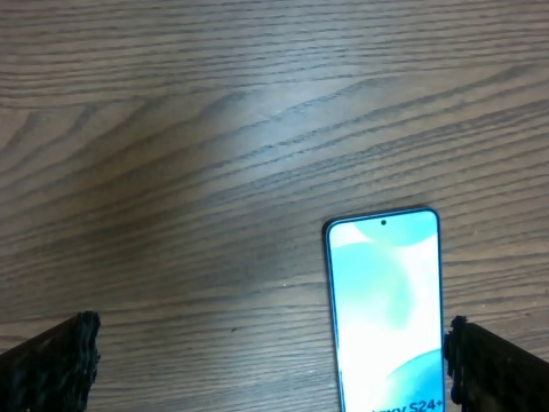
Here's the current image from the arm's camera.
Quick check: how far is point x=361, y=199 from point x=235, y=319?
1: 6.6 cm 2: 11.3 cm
2
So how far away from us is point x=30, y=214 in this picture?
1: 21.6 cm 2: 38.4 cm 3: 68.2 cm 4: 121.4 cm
1
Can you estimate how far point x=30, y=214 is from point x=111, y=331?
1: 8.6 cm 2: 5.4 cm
1
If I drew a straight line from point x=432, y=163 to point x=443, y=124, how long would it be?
2.5 cm
